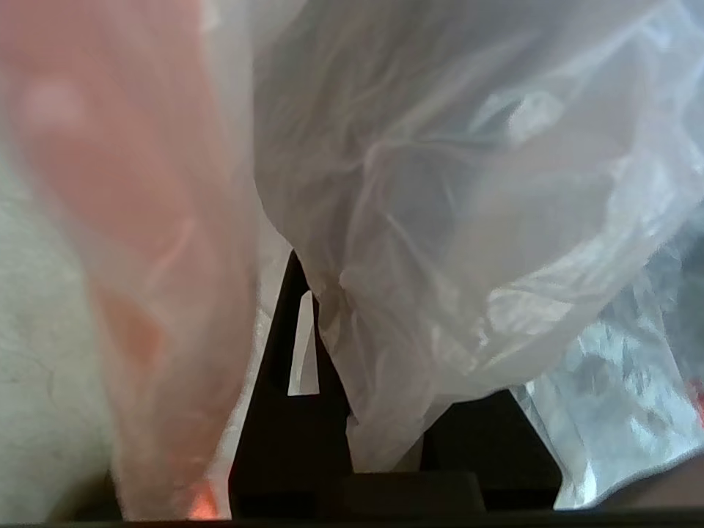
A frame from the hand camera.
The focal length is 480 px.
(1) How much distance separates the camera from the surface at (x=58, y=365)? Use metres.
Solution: 0.383 metres
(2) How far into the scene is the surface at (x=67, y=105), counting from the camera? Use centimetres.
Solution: 25.0 centimetres
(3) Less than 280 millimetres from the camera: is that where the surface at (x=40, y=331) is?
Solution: no
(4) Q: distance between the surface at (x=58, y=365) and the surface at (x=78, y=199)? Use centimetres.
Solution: 18.1 centimetres
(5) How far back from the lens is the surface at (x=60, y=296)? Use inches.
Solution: 13.6 inches
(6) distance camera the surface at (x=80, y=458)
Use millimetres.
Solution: 457 millimetres
